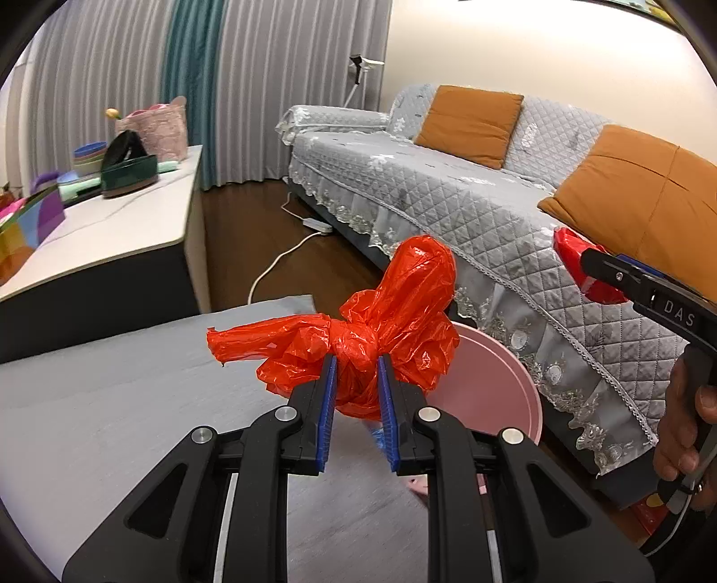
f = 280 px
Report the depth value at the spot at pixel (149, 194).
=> 0.360 meters
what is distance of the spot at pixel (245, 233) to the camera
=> 1.171 meters
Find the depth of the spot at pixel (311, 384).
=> 0.096 meters
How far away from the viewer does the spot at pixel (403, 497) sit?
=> 0.156 meters
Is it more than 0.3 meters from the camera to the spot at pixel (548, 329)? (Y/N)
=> Y
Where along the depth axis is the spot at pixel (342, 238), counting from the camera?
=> 1.201 meters
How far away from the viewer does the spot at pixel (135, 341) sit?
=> 0.231 meters
